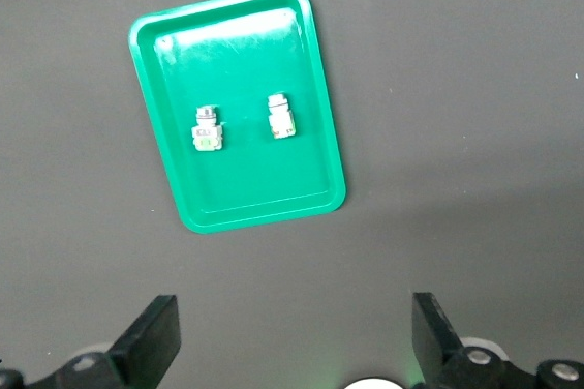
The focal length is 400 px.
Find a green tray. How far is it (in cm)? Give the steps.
Position in the image: (226, 53)
Opposite edges: (214, 0), (261, 222)
Size in the image = √((261 − 214)² + (222 − 0)²) = 227 px
Physical size ≈ 33.1 cm
Depth = focal length × physical size / size in the image = 400 × 33.1 / 227 = 58.3 cm
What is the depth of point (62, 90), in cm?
61.1
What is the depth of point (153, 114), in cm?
58.9
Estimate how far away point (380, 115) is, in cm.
59.9
